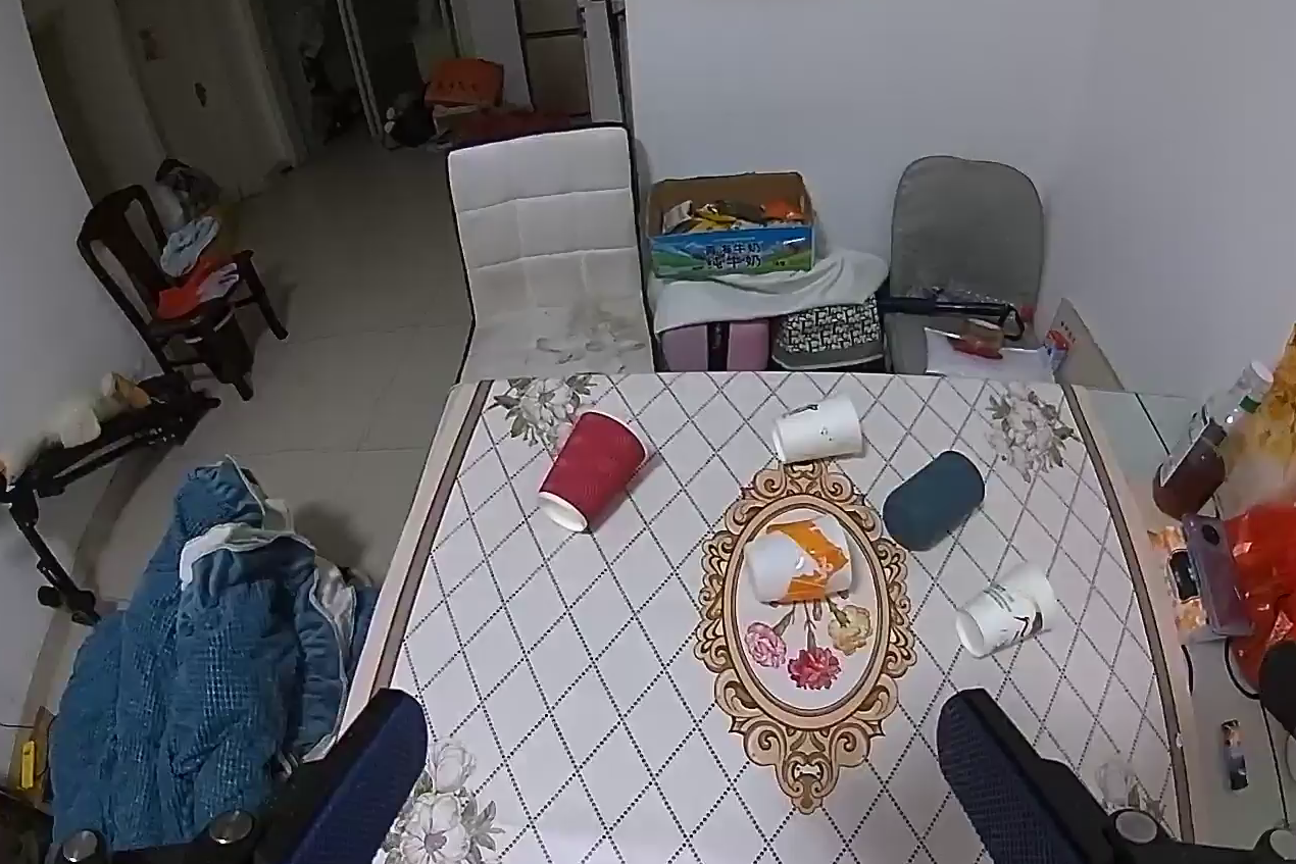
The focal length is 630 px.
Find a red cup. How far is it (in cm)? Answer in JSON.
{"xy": [594, 466], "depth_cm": 65.5}
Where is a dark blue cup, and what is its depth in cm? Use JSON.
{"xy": [934, 497], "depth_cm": 61.6}
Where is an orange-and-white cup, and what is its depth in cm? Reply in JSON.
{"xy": [796, 566], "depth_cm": 57.3}
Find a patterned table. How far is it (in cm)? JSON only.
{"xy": [621, 785], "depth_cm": 51.8}
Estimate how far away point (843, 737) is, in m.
0.535
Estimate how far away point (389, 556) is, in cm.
154.1
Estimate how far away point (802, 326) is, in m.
1.290
